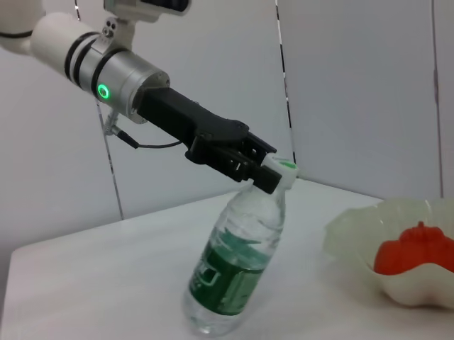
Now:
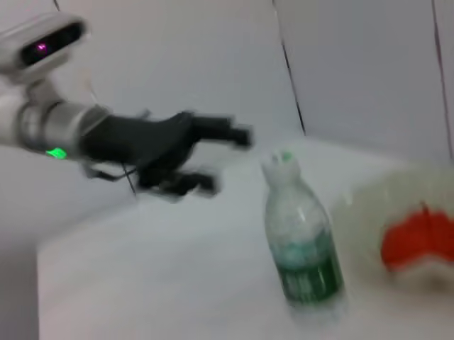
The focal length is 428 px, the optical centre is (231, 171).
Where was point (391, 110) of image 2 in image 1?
[386, 166]
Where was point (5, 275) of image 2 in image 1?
out of view
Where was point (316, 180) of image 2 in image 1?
[309, 219]
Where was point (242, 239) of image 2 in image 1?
hidden
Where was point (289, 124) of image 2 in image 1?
hidden
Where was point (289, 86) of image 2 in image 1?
[288, 143]
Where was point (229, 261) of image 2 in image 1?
hidden
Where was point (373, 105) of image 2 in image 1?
[369, 160]
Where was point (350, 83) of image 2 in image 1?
[348, 139]
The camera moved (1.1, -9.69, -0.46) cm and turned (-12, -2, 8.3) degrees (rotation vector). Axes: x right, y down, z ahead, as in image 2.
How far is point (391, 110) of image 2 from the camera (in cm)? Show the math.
Same point in image 1: (386, 166)
Lens distortion: small
With the camera's turn undone = (386, 166) rotated by (12, 2, -8.3) degrees = (399, 50)
Disparity in y = 50 − 110 = -60 px
Pixels from centre = 50 − 171 = -121 px
Depth = (focal length × move down − pixels from centre × move ahead) ÷ disparity = (428 × (-9.69) − (-121) × (-0.46)) ÷ (-60) = (-4147.32 − 55.66) ÷ (-60) = -4202.98 ÷ (-60) = 70.0 cm
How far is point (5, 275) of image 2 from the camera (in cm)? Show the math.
Same point in image 1: out of view, so can't triangulate
Depth by eye ≈ 83.2 cm
